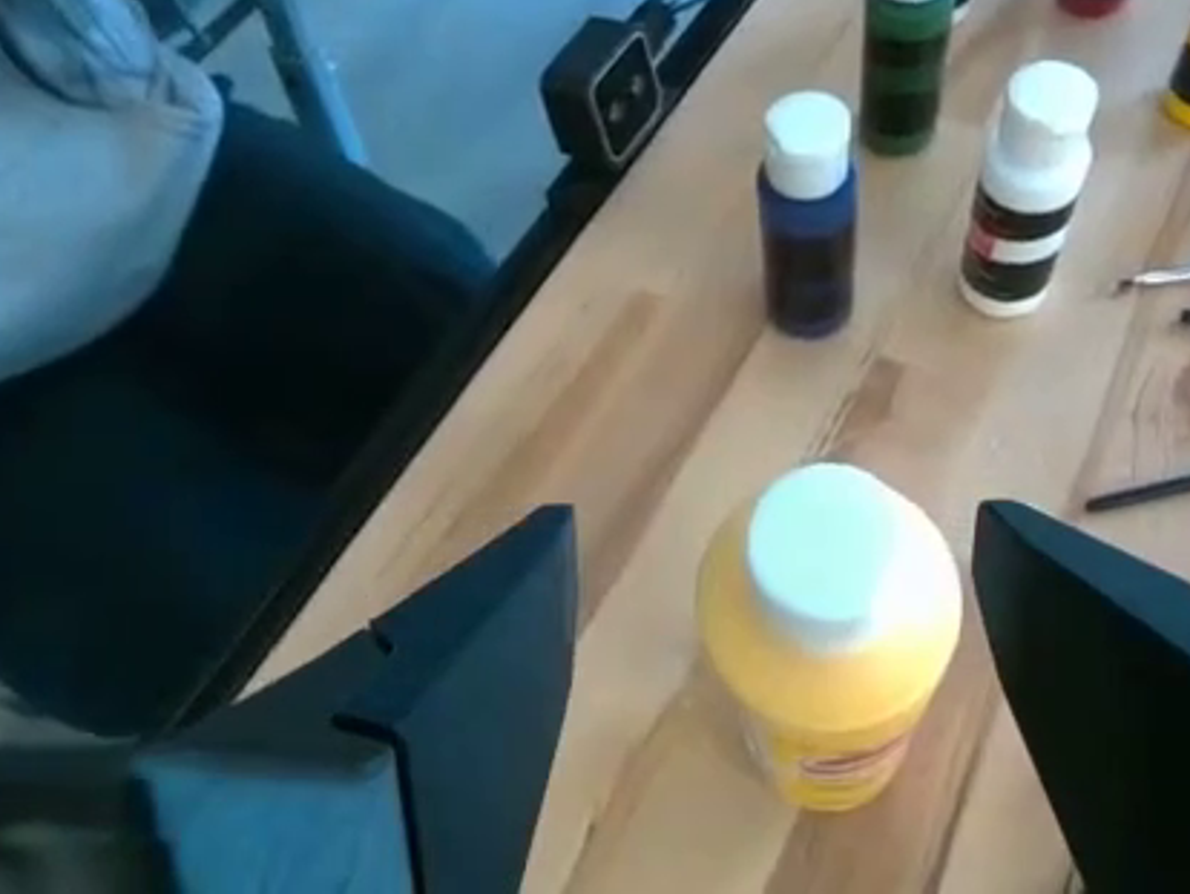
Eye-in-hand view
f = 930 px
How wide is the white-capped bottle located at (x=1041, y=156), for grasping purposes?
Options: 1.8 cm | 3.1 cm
3.1 cm
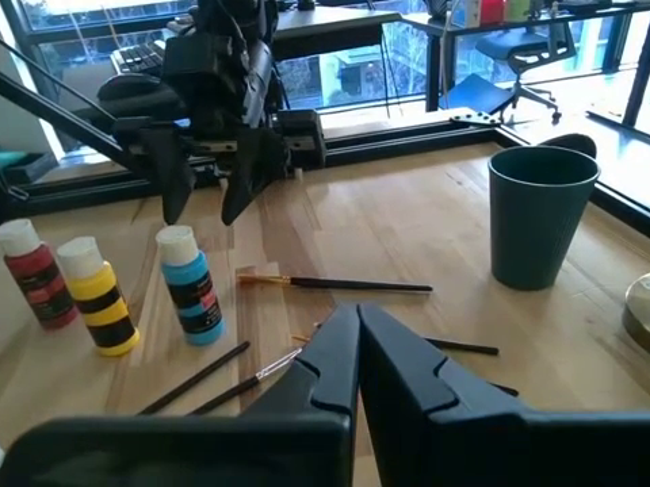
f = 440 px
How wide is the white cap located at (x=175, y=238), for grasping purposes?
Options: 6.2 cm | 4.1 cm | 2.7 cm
2.7 cm
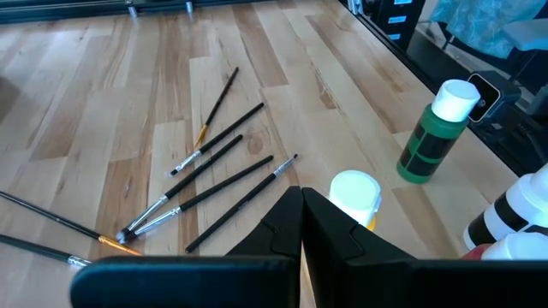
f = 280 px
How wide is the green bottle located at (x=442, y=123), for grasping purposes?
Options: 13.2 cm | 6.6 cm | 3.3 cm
3.3 cm
